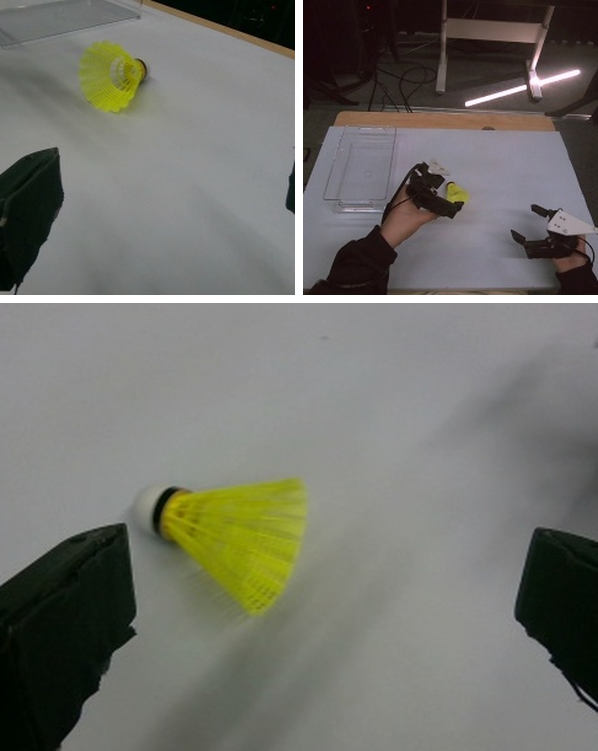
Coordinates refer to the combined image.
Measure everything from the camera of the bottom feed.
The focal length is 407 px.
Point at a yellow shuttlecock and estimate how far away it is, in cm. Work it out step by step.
Location: (232, 535)
Edge pixels: (218, 488), (224, 592)
Size in pixels = sqrt((224 - 218)^2 + (592 - 488)^2) = 104 px
Real size ≈ 4.8 cm
Depth = focal length * real size / size in pixels = 407 * 4.8 / 104 = 18.8 cm
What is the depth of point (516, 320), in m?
0.322
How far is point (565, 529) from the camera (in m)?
0.245
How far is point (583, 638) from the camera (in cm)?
7.5
